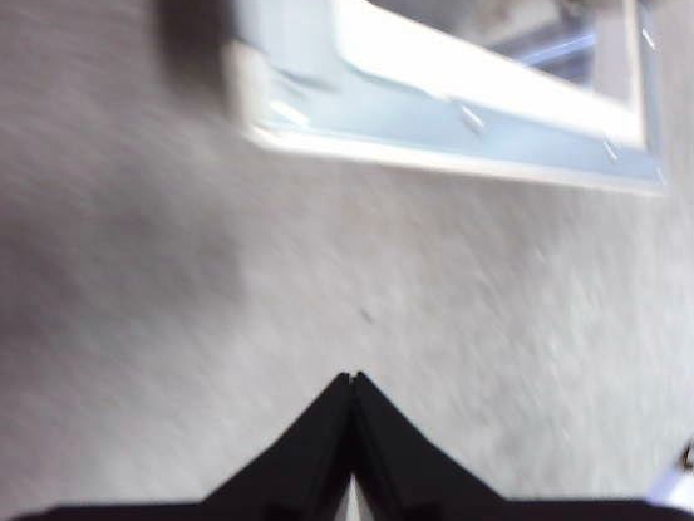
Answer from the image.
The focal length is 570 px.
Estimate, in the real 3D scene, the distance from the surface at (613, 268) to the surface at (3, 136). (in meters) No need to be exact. 0.37 m
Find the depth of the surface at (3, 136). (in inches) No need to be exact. 5 in
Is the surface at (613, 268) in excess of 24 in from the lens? nope
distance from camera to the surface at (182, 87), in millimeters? 158 mm
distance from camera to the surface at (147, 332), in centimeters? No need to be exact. 15 cm
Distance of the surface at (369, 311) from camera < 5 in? nope
